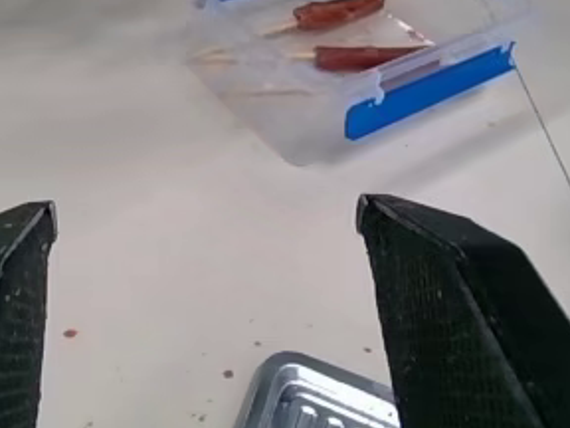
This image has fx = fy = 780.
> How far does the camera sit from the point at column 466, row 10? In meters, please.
It's roughly 0.564 meters from the lens.
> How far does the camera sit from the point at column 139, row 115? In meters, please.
It's roughly 0.451 meters from the lens.
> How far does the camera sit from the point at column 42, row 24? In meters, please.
It's roughly 0.490 meters from the lens.
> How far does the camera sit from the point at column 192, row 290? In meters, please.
It's roughly 0.376 meters from the lens.
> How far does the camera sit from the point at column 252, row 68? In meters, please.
It's roughly 0.461 meters from the lens.
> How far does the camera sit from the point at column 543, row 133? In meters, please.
It's roughly 0.538 meters from the lens.
